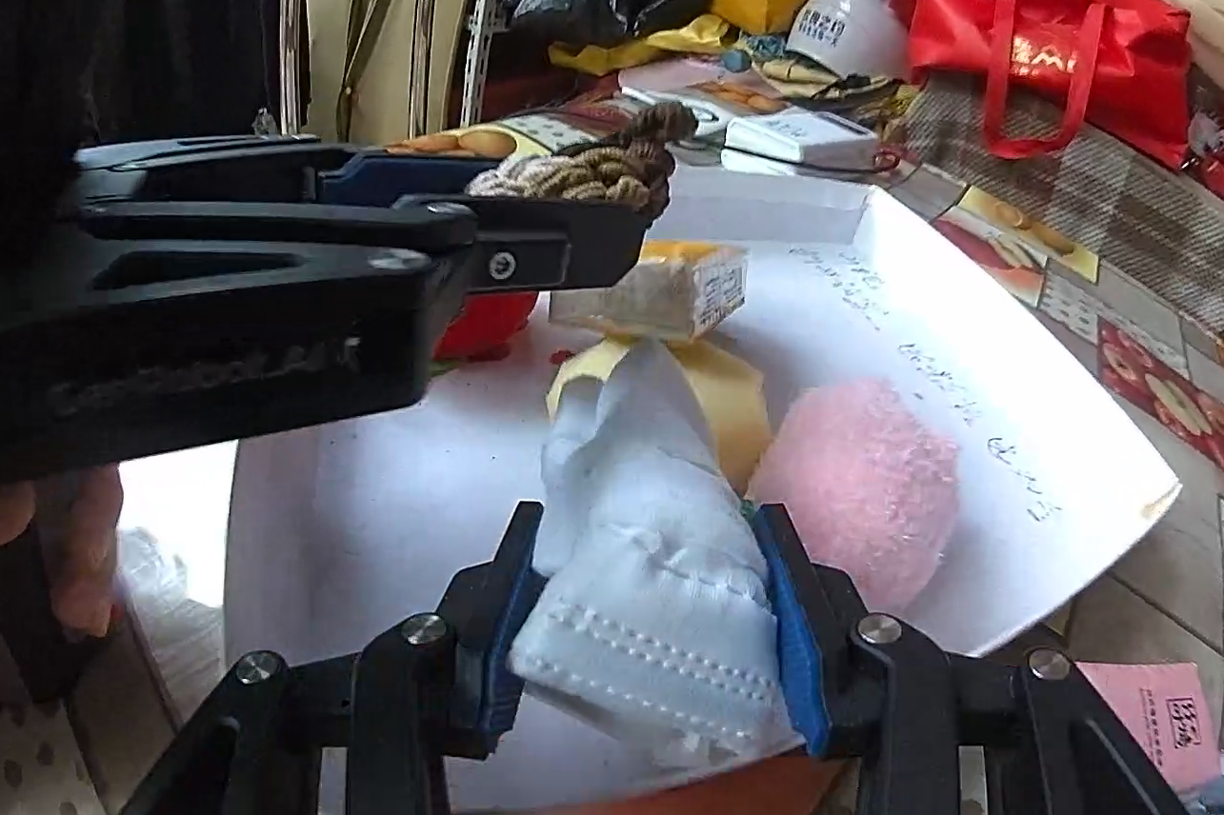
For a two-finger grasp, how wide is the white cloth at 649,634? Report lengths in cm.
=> roughly 3.9 centimetres
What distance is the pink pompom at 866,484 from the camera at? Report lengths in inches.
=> roughly 5.3 inches
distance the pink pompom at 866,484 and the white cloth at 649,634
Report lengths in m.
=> roughly 0.075 metres
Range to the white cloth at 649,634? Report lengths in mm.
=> roughly 83 millimetres
